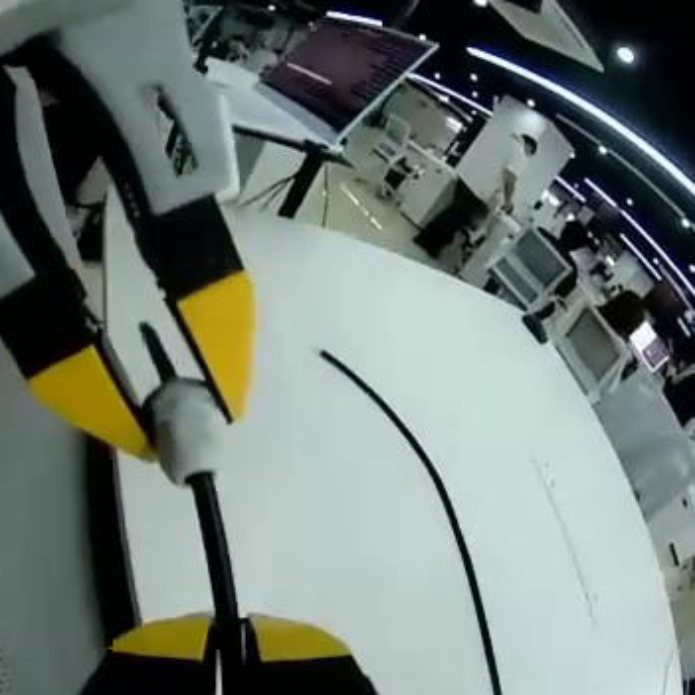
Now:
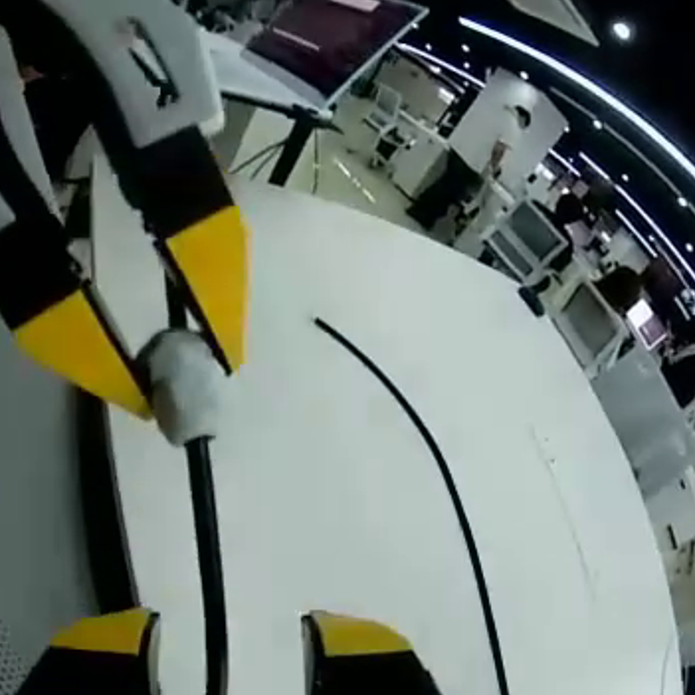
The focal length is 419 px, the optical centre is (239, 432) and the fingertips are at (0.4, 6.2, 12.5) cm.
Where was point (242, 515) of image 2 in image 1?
[248, 544]
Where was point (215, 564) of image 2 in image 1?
[229, 591]
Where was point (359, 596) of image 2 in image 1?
[356, 621]
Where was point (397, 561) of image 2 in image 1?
[394, 586]
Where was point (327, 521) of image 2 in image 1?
[328, 548]
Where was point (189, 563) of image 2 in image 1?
[200, 591]
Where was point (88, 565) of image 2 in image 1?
[93, 590]
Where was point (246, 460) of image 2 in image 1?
[250, 490]
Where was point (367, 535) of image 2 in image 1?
[366, 561]
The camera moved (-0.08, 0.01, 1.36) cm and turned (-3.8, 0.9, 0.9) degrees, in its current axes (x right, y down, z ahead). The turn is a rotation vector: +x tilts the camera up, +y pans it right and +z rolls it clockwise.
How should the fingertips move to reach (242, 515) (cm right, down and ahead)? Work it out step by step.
Same point in image 1: (248, 544)
Lens distortion: small
Without the rotation = (248, 544) rotated by (3.8, -0.9, -0.9) degrees = (243, 515)
Parallax in x = 243 - 242 = 1 px, too small to triangulate
Depth by eye ≈ 27.3 cm
Right of the camera = (x - centre x) * depth / focal length = (242 - 239) * 27.3 / 419 = 0.2 cm
Down from the camera = (y - centre y) * depth / focal length = (515 - 432) * 27.3 / 419 = 5.4 cm
Offset = (right, down, depth) - fingertips = (0.2, 5.4, 27.3) - (0.4, 6.2, 12.5) = (-0.2, -0.8, 14.8) cm
Is that point where the fingertips would close? no
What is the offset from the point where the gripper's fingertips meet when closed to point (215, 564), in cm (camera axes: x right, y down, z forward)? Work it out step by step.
Same point in image 1: (229, 591)
Lens distortion: too large to triangulate
Depth by eye ≈ 10.8 cm
Right of the camera = (x - centre x) * depth / focal length = (215 - 239) * 10.8 / 419 = -0.6 cm
Down from the camera = (y - centre y) * depth / focal length = (564 - 432) * 10.8 / 419 = 3.4 cm
Offset = (right, down, depth) - fingertips = (-0.6, 3.4, 10.8) - (0.4, 6.2, 12.5) = (-1.0, -2.8, -1.7) cm
Is that point where the fingertips would close? no
